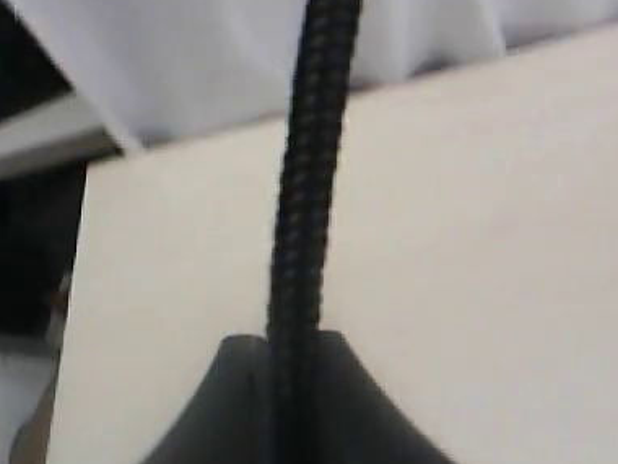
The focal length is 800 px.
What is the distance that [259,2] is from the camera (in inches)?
15.77

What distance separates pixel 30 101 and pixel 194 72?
26.6 centimetres

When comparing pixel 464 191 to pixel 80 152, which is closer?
pixel 464 191

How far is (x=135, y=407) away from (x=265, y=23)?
0.700 ft

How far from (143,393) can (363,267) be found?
5.36 inches

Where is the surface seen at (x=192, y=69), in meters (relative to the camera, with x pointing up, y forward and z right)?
(0.089, 0.435, -0.064)

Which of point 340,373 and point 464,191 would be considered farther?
point 464,191

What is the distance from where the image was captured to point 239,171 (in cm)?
51.6

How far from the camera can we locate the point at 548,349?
0.37m

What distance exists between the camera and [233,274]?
0.46m

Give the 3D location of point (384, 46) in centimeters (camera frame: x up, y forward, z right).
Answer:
(10.4, 44.7, 4.2)

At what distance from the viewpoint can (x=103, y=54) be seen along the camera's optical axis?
415 mm

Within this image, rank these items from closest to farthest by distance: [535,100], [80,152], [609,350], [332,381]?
[332,381], [609,350], [535,100], [80,152]

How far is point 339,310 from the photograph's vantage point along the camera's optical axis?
423 millimetres

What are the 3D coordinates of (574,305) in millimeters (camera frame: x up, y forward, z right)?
(-34, 382, 124)

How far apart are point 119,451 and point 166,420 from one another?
1.11 inches

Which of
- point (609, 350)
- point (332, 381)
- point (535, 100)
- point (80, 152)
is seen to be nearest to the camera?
point (332, 381)

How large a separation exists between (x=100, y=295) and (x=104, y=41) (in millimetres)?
161

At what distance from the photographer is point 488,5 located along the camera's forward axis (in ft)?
1.39

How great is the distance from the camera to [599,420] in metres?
0.34

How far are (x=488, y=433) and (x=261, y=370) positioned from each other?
0.908ft

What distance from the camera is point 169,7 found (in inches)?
15.68

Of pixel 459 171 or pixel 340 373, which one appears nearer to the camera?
pixel 340 373
